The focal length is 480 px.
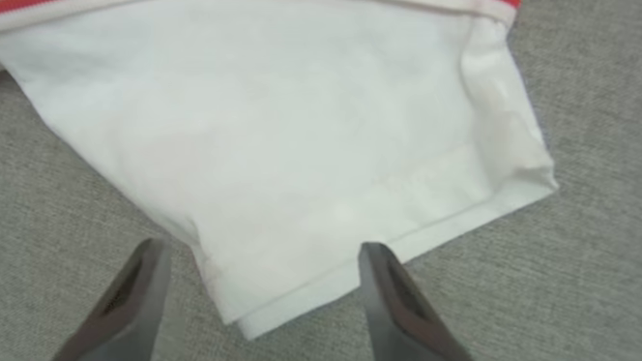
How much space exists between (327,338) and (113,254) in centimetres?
7.2

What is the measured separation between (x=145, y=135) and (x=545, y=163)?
0.112 metres

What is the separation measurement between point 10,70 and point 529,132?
15.5 centimetres

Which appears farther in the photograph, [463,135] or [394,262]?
[463,135]

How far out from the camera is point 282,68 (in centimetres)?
14.4

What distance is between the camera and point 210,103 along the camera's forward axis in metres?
0.142

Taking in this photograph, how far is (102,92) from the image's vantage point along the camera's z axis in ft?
0.464

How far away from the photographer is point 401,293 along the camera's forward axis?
9.3cm

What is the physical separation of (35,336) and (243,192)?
3.42 inches

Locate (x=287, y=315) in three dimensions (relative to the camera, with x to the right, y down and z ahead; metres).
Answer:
(-0.010, 0.039, 0.137)

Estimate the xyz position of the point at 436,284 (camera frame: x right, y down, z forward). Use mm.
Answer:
(32, 29, 139)

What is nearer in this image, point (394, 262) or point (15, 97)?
point (394, 262)

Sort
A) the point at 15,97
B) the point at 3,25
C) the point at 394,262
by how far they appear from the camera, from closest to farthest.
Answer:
1. the point at 394,262
2. the point at 3,25
3. the point at 15,97

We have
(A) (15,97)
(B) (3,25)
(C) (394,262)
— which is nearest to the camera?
(C) (394,262)

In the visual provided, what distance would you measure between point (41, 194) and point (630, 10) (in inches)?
7.41

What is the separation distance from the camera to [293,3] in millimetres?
142

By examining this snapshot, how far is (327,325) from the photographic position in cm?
13.8

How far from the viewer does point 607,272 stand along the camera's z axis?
13.8cm

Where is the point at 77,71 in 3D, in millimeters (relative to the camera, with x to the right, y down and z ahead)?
(-75, -34, 140)

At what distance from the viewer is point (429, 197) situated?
14.0 cm

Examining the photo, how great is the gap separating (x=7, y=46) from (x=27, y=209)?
0.173 ft

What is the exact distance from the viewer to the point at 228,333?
0.140m
